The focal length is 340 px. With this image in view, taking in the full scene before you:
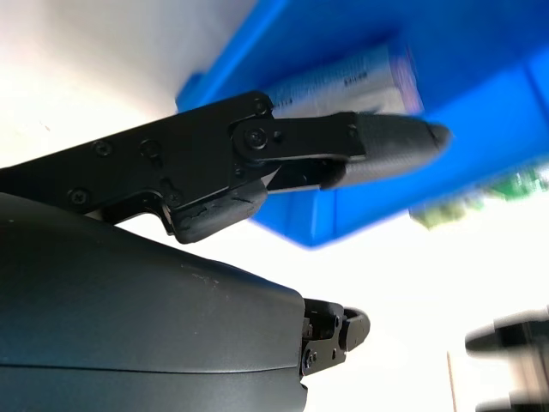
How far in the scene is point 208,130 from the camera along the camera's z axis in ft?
0.279

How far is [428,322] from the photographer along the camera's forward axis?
0.567 m

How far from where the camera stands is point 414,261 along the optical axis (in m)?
0.411

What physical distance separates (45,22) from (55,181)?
229 mm

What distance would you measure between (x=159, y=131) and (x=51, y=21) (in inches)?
8.79

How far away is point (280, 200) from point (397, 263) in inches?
8.72

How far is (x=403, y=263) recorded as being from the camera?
16.62 inches

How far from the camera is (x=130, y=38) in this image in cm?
22.7

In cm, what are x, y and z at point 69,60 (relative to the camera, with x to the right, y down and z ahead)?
(-15.9, -11.0, 25.0)

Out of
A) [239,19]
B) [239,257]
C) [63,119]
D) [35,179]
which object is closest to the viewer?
[35,179]

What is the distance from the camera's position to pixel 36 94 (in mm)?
285

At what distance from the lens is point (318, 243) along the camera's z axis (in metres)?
0.273

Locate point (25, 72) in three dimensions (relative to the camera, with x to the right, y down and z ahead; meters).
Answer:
(-0.205, -0.108, 0.268)

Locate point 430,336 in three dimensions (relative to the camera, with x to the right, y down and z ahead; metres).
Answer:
(0.276, 0.239, 0.621)

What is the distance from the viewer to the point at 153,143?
7.9 centimetres

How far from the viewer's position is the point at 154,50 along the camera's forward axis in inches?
9.07

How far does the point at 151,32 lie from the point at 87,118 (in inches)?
4.83

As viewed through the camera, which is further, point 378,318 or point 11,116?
point 378,318

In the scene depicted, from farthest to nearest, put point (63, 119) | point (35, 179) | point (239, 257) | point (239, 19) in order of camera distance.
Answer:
point (239, 257) → point (63, 119) → point (239, 19) → point (35, 179)

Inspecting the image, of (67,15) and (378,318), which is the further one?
(378,318)

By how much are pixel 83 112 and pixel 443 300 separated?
50.7cm

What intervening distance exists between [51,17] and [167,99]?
3.46 inches

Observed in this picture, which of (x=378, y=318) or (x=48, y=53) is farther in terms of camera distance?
(x=378, y=318)
